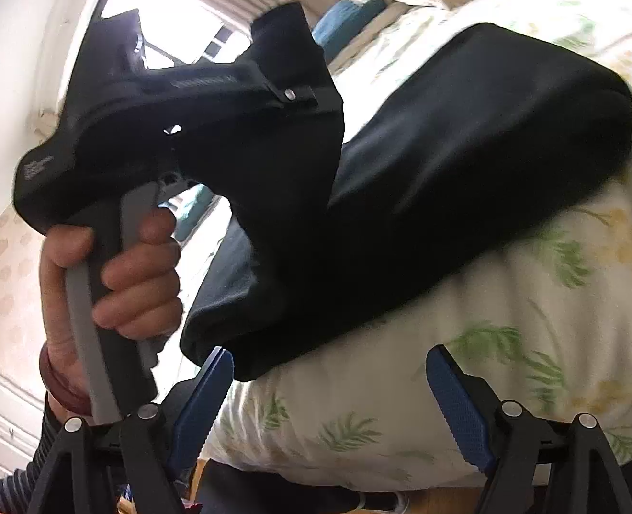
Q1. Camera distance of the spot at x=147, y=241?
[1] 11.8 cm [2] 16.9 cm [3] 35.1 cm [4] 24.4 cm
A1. [1] 11.8 cm

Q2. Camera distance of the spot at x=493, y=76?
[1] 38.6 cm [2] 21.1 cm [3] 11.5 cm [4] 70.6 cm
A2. [3] 11.5 cm

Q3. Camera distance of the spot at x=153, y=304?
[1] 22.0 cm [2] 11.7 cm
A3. [2] 11.7 cm

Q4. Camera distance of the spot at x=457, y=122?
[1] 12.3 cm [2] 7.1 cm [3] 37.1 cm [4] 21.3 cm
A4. [1] 12.3 cm

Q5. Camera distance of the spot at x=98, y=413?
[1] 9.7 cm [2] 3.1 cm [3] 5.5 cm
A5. [1] 9.7 cm

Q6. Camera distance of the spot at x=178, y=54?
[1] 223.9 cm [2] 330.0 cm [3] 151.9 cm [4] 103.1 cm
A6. [3] 151.9 cm

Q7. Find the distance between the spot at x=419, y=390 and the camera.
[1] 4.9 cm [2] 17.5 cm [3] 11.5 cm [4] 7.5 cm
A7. [3] 11.5 cm

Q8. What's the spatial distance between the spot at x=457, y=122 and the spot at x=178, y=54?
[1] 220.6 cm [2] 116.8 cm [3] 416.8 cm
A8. [1] 220.6 cm

